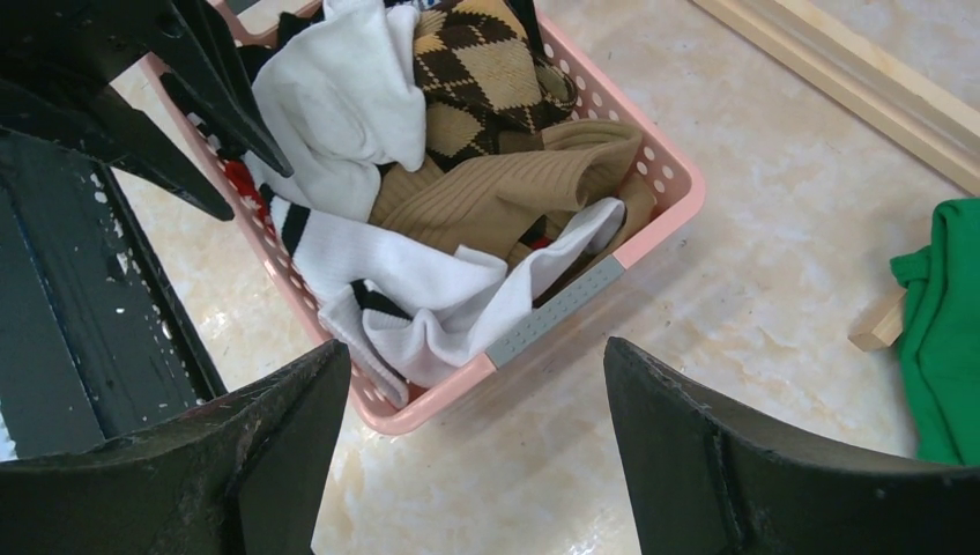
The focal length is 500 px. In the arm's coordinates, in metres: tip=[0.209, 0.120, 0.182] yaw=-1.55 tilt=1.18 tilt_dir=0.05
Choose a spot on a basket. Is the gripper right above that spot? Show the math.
Basket: pixel (672, 176)
Where the gripper would land: (495, 398)
Gap right in the picture ~ 0.096 m
Gap up in the picture ~ 0.109 m
Picture right, in the arm's axes = (cos(yaw), sin(yaw)) = (cos(-1.55), sin(-1.55)) = (0.021, -1.000)
Picture up, in the arm's axes = (-sin(yaw), cos(yaw)) = (1.000, 0.021)
Move = gap right * picture right + gap up * picture up = 0.096 * (0.021, -1.000) + 0.109 * (1.000, 0.021) = (0.111, -0.094) m
Goal = tip + move = (0.209, 0.120) + (0.111, -0.094) = (0.320, 0.026) m
Length of the move = sqrt(0.111**2 + (-0.094)**2) = 0.145 m
Lined up (within 0.02 m)? 0.145 >= 0.02, so no
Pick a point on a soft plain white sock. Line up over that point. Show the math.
Soft plain white sock: pixel (338, 95)
Where the gripper would land: (495, 398)
Gap right in the picture ~ -0.082 m
Gap up in the picture ~ 0.150 m
Picture right, in the arm's axes = (cos(yaw), sin(yaw)) = (cos(-1.55), sin(-1.55)) = (0.021, -1.000)
Picture up, in the arm's axes = (-sin(yaw), cos(yaw)) = (1.000, 0.021)
Move = gap right * picture right + gap up * picture up = -0.082 * (0.021, -1.000) + 0.150 * (1.000, 0.021) = (0.148, 0.085) m
Goal = tip + move = (0.209, 0.120) + (0.148, 0.085) = (0.357, 0.205) m
Length of the move = sqrt(0.148**2 + 0.085**2) = 0.171 m
Already lined up (within 0.02 m)? 0.171 >= 0.02, so no
